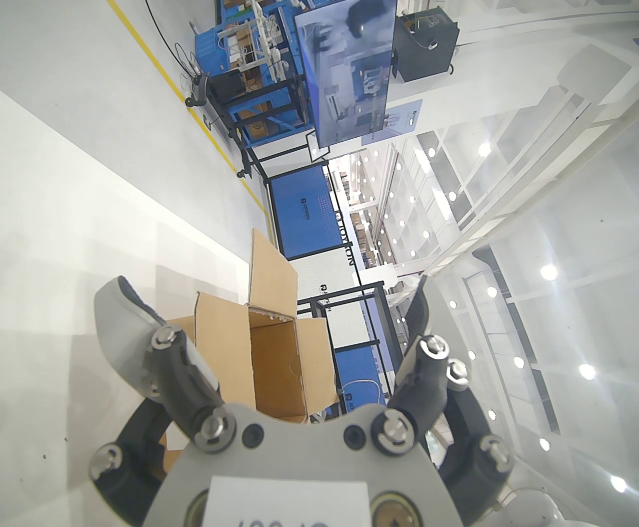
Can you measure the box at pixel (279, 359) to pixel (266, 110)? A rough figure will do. around 114 in
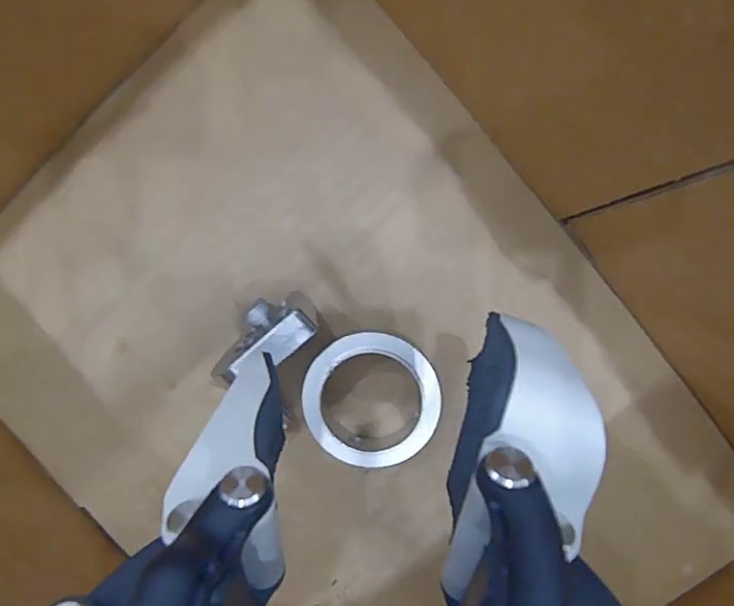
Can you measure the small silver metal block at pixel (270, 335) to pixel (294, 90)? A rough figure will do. around 4 in
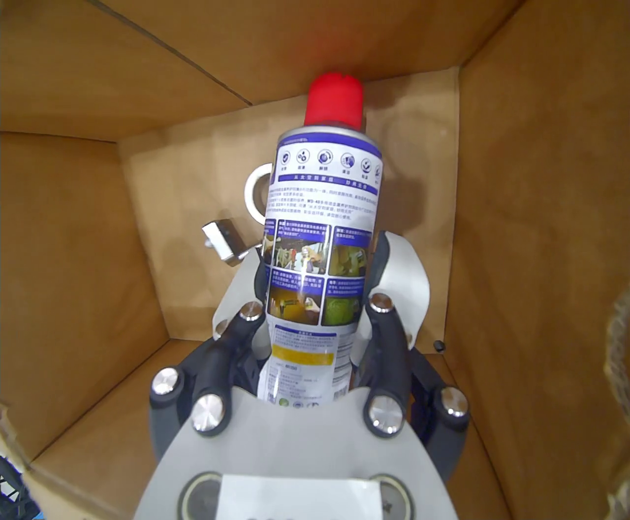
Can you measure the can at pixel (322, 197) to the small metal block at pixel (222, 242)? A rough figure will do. around 4 in
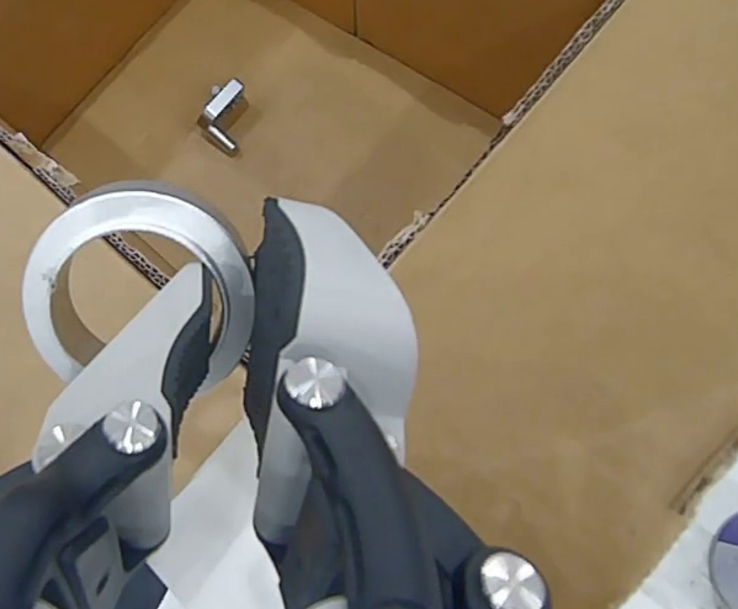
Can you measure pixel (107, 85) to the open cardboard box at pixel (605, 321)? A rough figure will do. around 16 in
